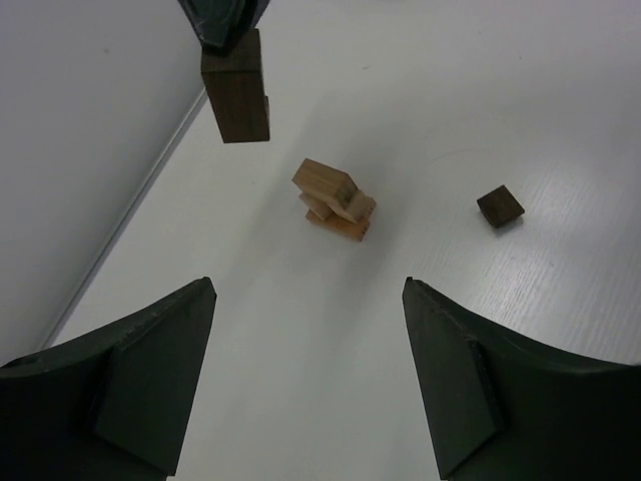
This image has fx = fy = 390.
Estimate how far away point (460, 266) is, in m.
0.381
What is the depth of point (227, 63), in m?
0.195
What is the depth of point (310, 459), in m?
0.373
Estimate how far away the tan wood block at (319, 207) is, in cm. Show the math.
True span ≈ 4.0 cm
Endpoints: (302, 193), (329, 216)
Apparent span = √((329 − 302)² + (216 − 193)²) = 35 px
Depth = focal length × true span ÷ apparent span = 390 × 4.0 ÷ 35 = 44.6 cm
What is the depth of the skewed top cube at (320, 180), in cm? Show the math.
True span ≈ 6.4 cm
Endpoints: (298, 169), (352, 196)
Apparent span = √((352 − 298)² + (196 − 169)²) = 60 px
Depth = focal length × true span ÷ apparent span = 390 × 6.4 ÷ 60 = 41.6 cm
